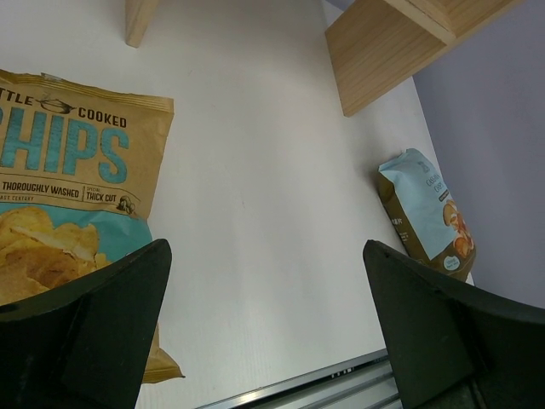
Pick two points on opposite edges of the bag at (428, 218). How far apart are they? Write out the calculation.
Physical size ≈ 11.4 cm
Endpoints: (399, 234), (455, 205)
Apparent size = √((455 - 399)² + (234 - 205)²) = 63 px
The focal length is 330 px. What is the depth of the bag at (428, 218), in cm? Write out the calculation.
Distance = focal length · physical size / apparent size = 330 · 11.4 / 63 = 59.7 cm
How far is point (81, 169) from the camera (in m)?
0.254
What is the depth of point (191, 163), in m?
0.395
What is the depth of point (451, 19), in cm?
46.5
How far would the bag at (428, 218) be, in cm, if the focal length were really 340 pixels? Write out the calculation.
Distance = focal length · physical size / apparent size = 340 · 11.4 / 63 = 61.5 cm
